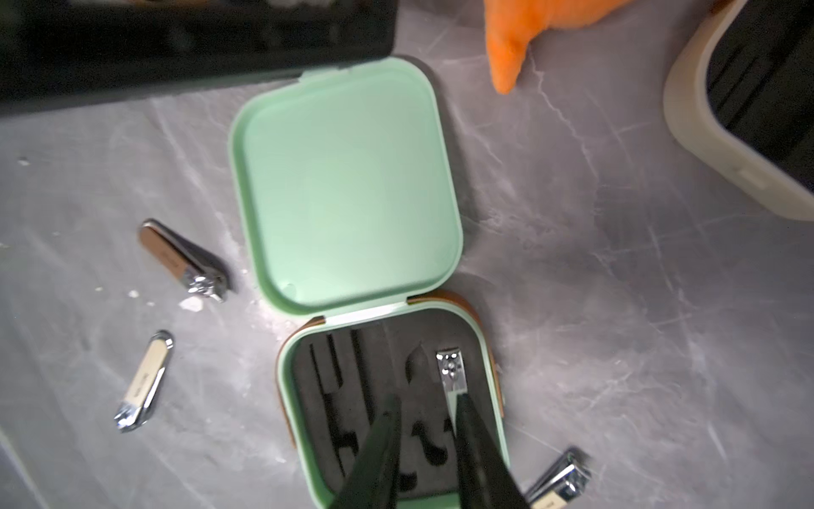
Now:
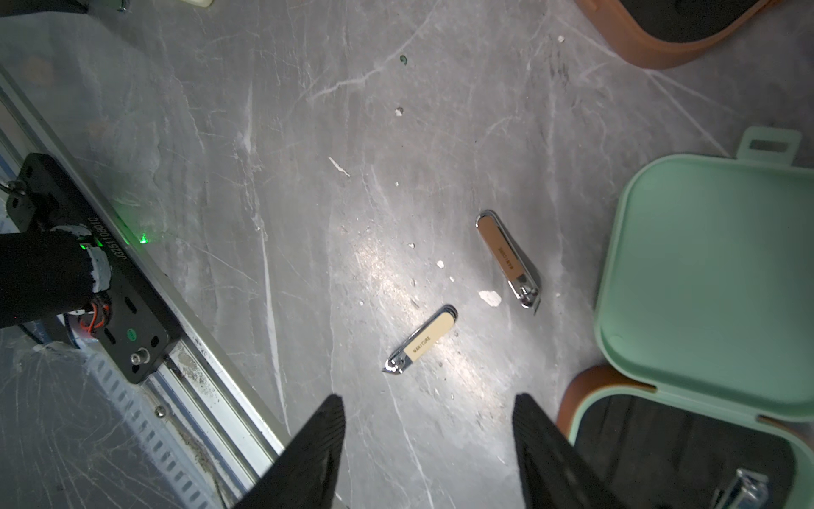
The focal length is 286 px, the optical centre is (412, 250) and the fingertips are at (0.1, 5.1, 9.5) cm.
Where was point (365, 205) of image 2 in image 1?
[37, 269]
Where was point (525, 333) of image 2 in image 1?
[238, 321]
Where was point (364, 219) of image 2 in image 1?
[43, 284]
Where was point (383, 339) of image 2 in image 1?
[119, 398]
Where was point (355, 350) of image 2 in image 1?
[100, 424]
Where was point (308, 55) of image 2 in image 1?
out of view
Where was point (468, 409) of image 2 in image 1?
[229, 425]
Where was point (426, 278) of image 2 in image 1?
[128, 315]
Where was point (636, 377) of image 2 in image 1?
[311, 316]
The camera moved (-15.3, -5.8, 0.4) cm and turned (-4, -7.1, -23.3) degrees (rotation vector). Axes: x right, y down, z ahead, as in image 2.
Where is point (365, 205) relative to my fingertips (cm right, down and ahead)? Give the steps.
In image 1: (37, 269)
Lens distortion: small
Without the rotation = (37, 269) rotated by (4, 7.1, 23.3) degrees = (138, 123)
Parallax in x = 138 - 365 = -227 px
Pixels from centre = 138 - 412 = -274 px
Depth = (focal length * move right - pixels from centre * move ahead) / parallax = (286 * (-15.3) - (-274) * 0.4) / (-227) = (-4375.8 - (-109.6)) / (-227) = -4266.2 / (-227) = 18.8 cm
Right of the camera: about -3.1 cm
Down from the camera: about -2.8 cm
From the fingertips = (right, down, depth) - fingertips = (-3.1, -2.8, 18.8) - (0.1, 5.1, 9.5) = (-3.2, -7.9, 9.3) cm
If I closed now, would that point be between the fingertips? no
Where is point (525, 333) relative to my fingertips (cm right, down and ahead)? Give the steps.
In image 1: (238, 321)
Lens distortion: small
Without the rotation = (238, 321) rotated by (4, 7.1, 23.3) degrees = (275, 235)
Parallax in x = 275 - 525 = -250 px
Pixels from centre = 275 - 412 = -137 px
Depth = (focal length * move right - pixels from centre * move ahead) / parallax = (286 * (-15.3) - (-137) * 0.4) / (-250) = (-4375.8 - (-54.8)) / (-250) = -4321 / (-250) = 17.3 cm
Right of the camera: about 6.8 cm
Down from the camera: about 4.6 cm
From the fingertips = (right, down, depth) - fingertips = (6.8, 4.6, 17.3) - (0.1, 5.1, 9.5) = (6.7, -0.5, 7.8) cm
If I closed now, would that point be between the fingertips? no
